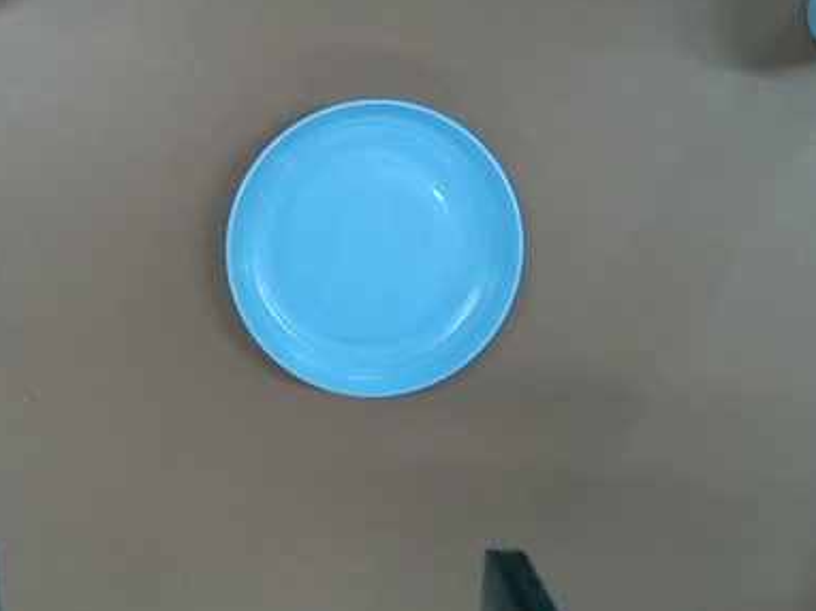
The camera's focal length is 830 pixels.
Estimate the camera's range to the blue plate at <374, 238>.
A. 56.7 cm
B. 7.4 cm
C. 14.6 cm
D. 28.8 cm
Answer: A. 56.7 cm
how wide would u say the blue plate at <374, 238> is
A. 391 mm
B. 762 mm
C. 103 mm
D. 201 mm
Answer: D. 201 mm
